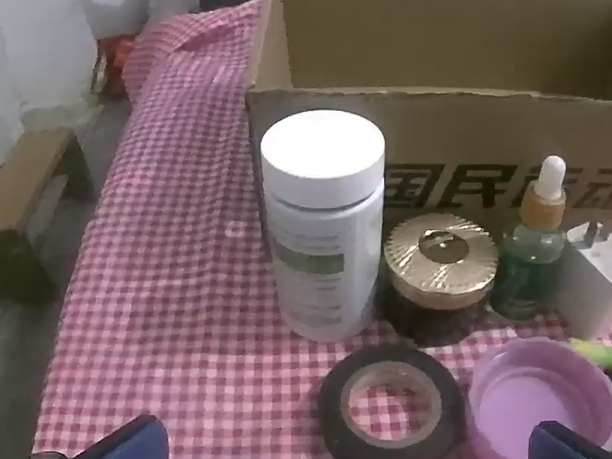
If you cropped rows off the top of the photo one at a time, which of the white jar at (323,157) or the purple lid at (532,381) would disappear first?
The white jar.
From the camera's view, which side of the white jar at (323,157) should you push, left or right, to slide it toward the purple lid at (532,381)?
Left.
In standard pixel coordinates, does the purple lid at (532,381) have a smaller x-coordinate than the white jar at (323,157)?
No.
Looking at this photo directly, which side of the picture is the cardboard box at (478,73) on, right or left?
Right.
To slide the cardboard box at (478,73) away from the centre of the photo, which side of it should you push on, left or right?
Left.
